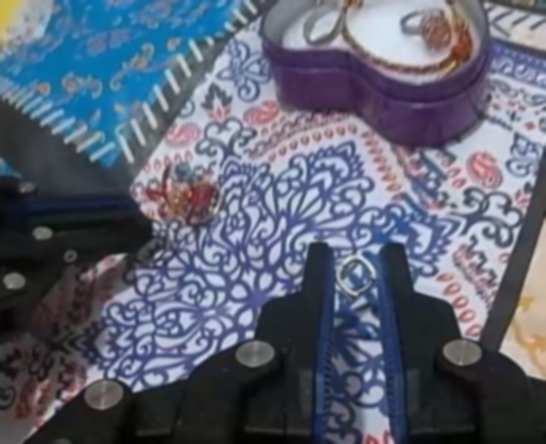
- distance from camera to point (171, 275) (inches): 7.4
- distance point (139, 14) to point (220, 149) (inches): 5.7
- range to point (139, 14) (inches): 11.7
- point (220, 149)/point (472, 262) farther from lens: point (220, 149)
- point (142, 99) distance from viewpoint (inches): 9.1
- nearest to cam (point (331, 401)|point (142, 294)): point (331, 401)
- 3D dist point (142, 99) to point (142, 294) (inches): 4.0
